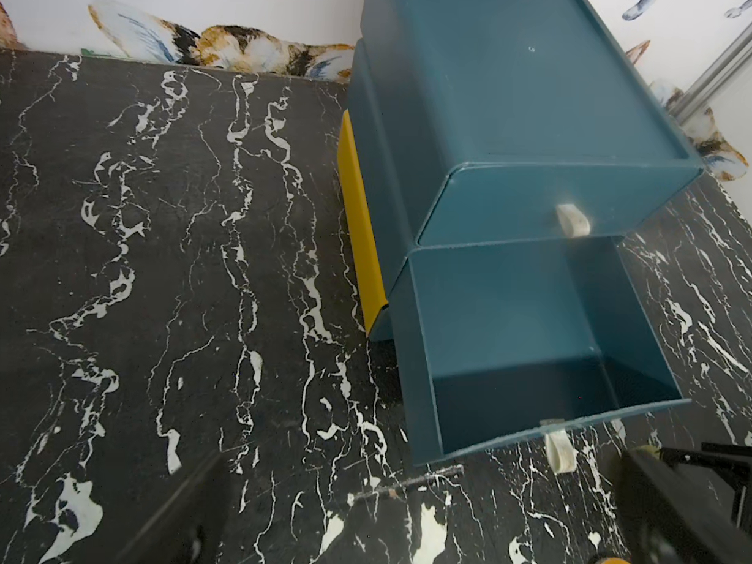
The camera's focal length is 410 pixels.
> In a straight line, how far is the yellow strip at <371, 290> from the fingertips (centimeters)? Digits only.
26.1
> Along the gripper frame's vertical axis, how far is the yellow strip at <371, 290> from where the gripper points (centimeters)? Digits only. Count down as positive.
10.7
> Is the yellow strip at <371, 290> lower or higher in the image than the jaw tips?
higher
